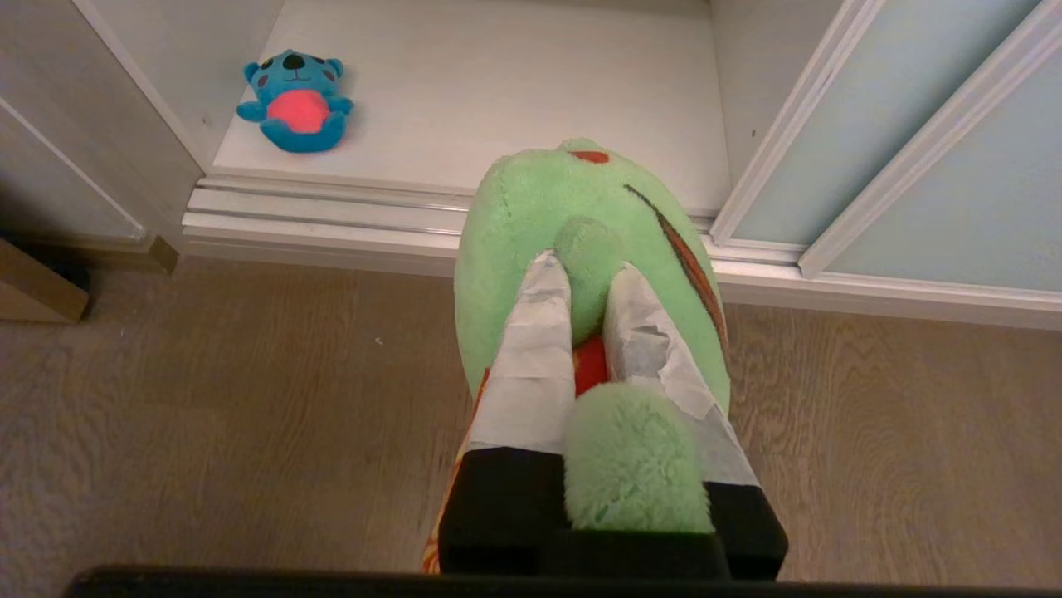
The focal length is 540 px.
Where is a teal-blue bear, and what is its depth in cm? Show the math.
Position in the image: (300, 109)
Edges: (285, 151), (305, 54)
Apparent size = sqrt((305 - 285)**2 + (151 - 54)**2) = 99 px
Actual size ~ 14.9 cm
Distance = focal length * actual size / apparent size = 540 * 14.9 / 99 = 81.3 cm
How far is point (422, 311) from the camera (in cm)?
79.1
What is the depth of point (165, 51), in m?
0.673
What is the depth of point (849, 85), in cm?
52.1
